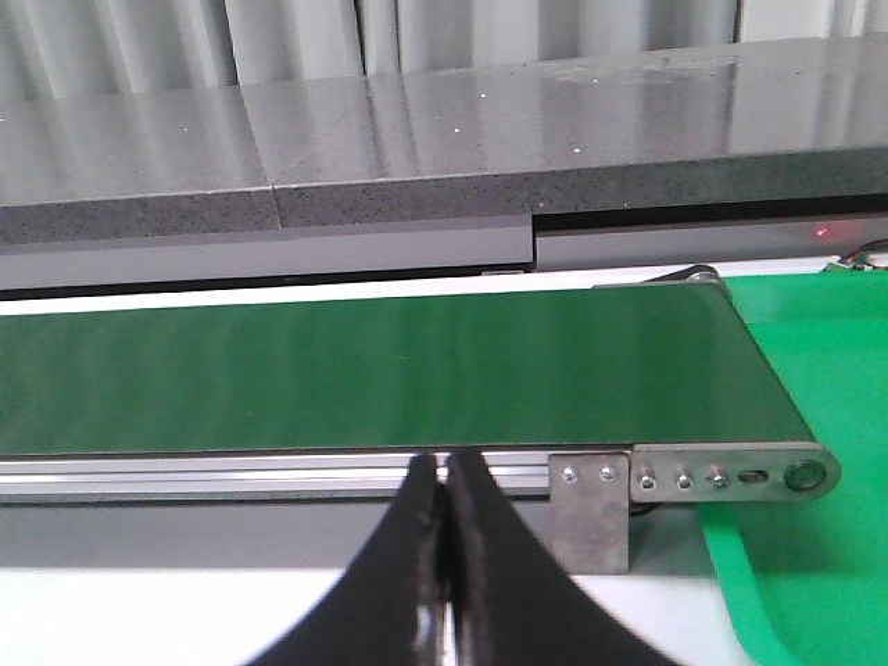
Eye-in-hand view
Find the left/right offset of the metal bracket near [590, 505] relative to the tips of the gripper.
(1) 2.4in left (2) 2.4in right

2

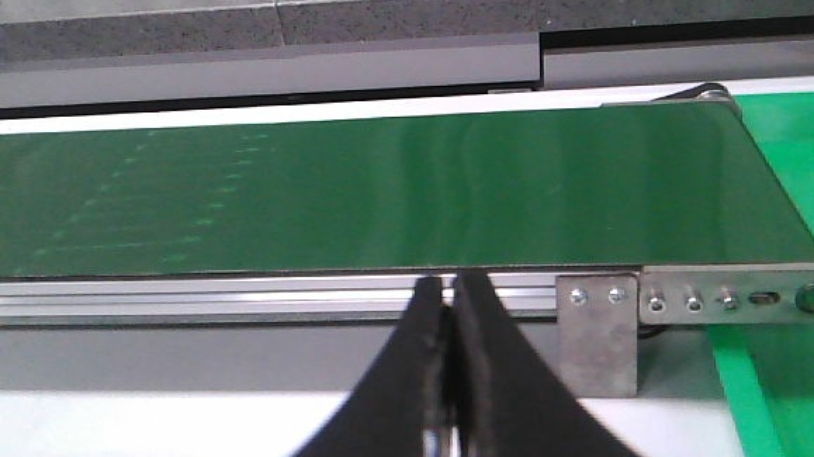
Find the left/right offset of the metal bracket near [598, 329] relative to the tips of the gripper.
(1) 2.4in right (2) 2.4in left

1

